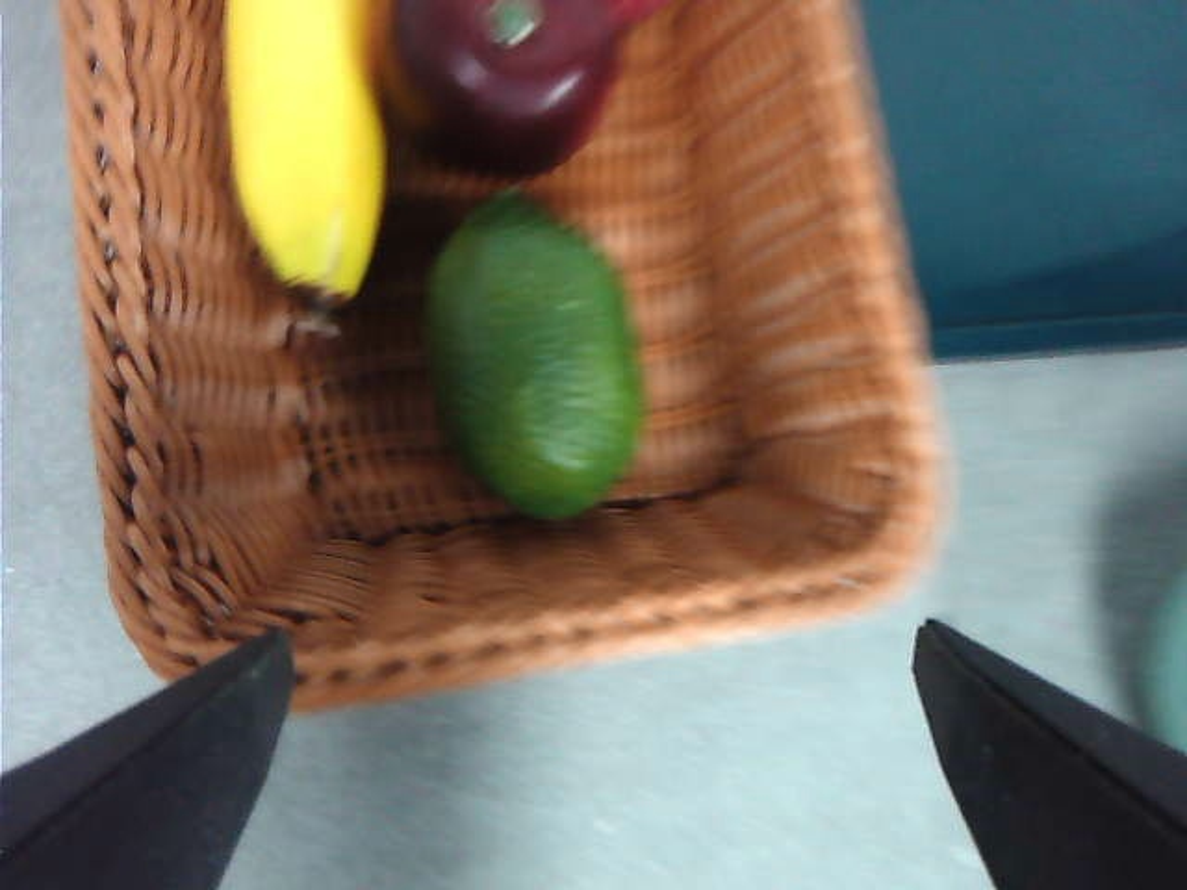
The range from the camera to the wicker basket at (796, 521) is 23 centimetres.
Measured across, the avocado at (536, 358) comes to 5 centimetres.
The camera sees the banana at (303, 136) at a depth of 21 centimetres.
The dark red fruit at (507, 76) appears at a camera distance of 21 centimetres.
